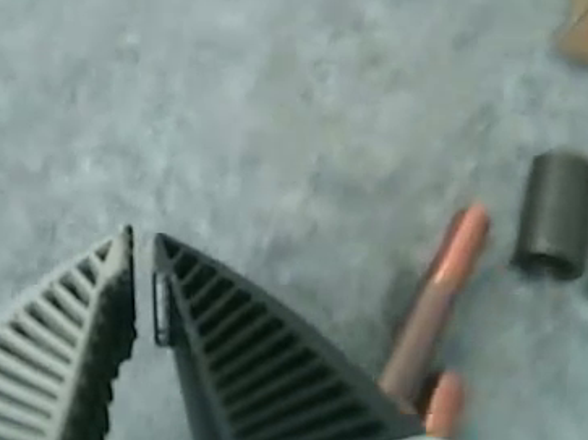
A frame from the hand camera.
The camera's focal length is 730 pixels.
The estimated depth of the bolt at x=439, y=291 from the camera is 20 cm.
In this image, the depth of the surface at x=488, y=214 is roughly 21 cm.
From the camera's viewpoint, the closer of the surface at x=491, y=62 and the surface at x=579, y=194 is the surface at x=579, y=194.
Comparing the surface at x=170, y=39 and the surface at x=357, y=343, the more distant object is the surface at x=170, y=39.
The surface at x=135, y=203 lies at roughly 20 cm from the camera.
Between the bolt at x=439, y=291 and the surface at x=582, y=418, the distance is 5 cm.
The surface at x=582, y=418 has a depth from the camera of 20 cm.
